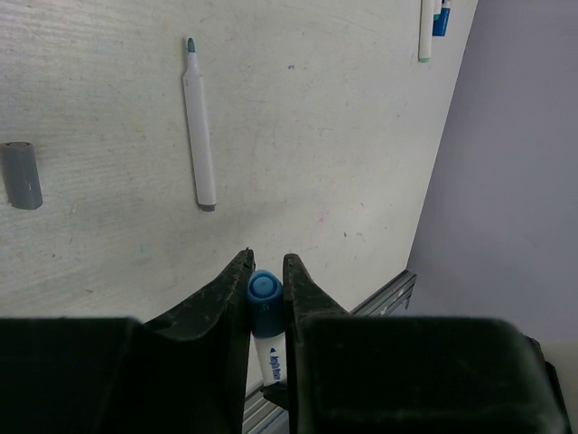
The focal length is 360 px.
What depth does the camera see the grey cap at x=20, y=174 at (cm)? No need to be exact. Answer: Maybe 16 cm.
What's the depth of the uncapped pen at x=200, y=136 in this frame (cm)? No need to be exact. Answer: About 23 cm from the camera.
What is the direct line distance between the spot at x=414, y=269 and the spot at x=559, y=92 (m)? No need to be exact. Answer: Estimated: 0.40 m.
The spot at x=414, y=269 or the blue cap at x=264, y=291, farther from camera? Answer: That's the spot at x=414, y=269.
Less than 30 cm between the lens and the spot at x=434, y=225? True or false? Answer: False
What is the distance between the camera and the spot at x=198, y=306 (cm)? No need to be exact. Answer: Maybe 9 cm.
